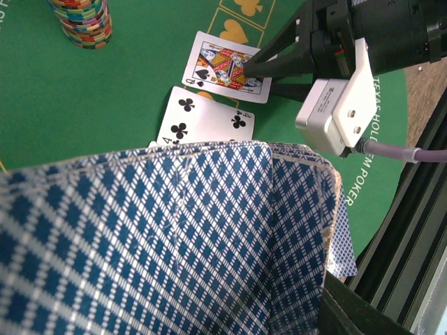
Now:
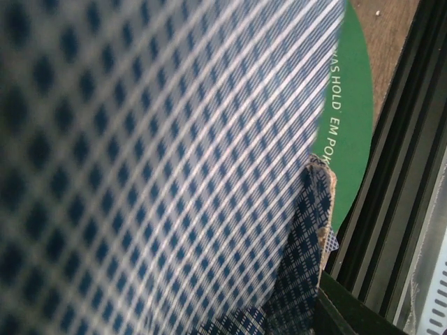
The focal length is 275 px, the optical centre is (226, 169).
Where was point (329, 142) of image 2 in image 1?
[361, 173]
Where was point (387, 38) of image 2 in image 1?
[425, 92]
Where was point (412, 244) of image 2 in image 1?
[423, 288]
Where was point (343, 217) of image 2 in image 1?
[364, 246]
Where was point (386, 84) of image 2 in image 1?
[419, 132]
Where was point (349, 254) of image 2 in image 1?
[363, 283]
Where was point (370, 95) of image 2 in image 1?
[404, 139]
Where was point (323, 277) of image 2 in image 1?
on the gripper
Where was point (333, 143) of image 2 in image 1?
[365, 174]
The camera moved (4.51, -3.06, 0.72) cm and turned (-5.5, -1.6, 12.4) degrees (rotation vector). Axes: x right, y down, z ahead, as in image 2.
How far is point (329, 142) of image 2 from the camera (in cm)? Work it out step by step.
Match in image 1: (361, 173)
Lens distortion: small
Without the rotation = (361, 173) rotated by (5.5, 1.6, -12.4) degrees = (367, 116)
Parallax in x = 367 − 329 = 38 px
Pixels from centre = 367 − 226 = 141 px
Depth = (focal length × move right − pixels from centre × move ahead) / parallax = (275 × 4.51 − 141 × 0.72) / 38 = (1240.25 − 101.52) / 38 = 1138.73 / 38 = 30.0 cm
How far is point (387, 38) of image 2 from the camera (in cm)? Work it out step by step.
Match in image 1: (425, 92)
Lens distortion: small
Without the rotation = (425, 92) rotated by (5.5, 1.6, -12.4) degrees = (420, 16)
Parallax in x = 420 − 387 = 33 px
Pixels from centre = 420 − 226 = 194 px
Depth = (focal length × move right − pixels from centre × move ahead) / parallax = (275 × 4.51 − 194 × 0.72) / 33 = (1240.25 − 139.68) / 33 = 1100.57 / 33 = 33.4 cm
